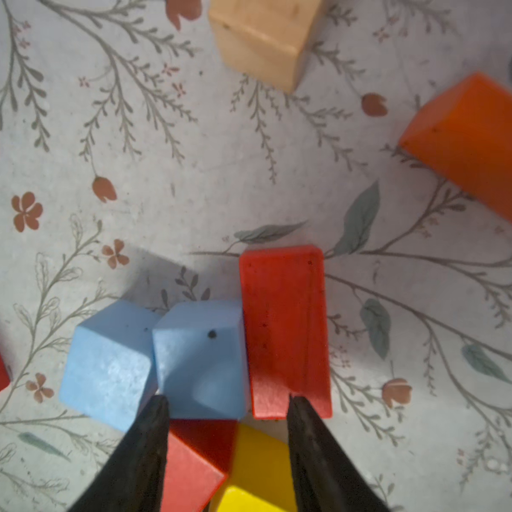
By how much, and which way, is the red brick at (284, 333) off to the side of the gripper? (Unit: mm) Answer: right by 20mm
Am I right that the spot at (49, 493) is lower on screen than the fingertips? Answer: yes
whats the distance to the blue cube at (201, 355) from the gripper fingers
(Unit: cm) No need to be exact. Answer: 2cm
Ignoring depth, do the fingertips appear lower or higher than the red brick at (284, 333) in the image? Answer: lower
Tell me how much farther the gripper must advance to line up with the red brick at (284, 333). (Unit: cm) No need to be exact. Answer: 2cm
